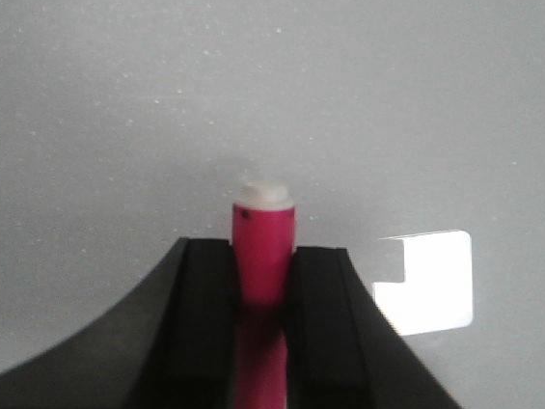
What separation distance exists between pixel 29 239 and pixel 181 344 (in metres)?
0.082

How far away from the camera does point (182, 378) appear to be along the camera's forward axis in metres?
0.075

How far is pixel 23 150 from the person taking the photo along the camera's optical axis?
0.444ft

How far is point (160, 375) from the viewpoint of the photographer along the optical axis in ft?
0.249

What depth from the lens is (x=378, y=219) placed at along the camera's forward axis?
0.153 metres

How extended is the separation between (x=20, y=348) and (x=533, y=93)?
17.8cm

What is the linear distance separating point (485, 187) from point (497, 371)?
63 mm

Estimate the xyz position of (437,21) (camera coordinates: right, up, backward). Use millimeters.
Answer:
(51, 56, -144)

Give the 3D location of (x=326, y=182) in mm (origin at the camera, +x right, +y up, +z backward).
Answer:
(17, 7, -149)

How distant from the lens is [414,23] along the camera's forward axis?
0.143 meters

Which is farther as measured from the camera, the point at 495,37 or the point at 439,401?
the point at 495,37

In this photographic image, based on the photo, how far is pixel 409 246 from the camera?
15.6 centimetres

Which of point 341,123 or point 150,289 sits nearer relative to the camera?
point 150,289

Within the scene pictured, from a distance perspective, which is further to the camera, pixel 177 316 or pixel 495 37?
pixel 495 37

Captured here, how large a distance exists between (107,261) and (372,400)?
0.098 metres

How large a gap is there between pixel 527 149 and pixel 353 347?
0.357ft

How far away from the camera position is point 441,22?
5.68 inches

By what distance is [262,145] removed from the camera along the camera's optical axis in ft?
0.474

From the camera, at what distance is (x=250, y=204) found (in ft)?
0.346

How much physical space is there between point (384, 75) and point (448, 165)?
3.6 centimetres

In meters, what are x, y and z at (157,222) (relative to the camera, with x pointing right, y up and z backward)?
(-0.035, -0.005, -0.144)
